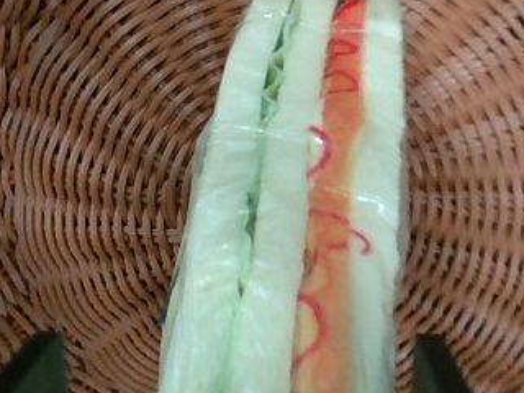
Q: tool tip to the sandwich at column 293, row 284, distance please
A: 3.6 centimeters.
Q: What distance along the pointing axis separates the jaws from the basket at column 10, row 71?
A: 8.0 centimeters.
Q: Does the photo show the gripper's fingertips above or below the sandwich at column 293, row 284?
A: Below.
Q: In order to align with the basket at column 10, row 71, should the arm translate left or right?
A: Left.
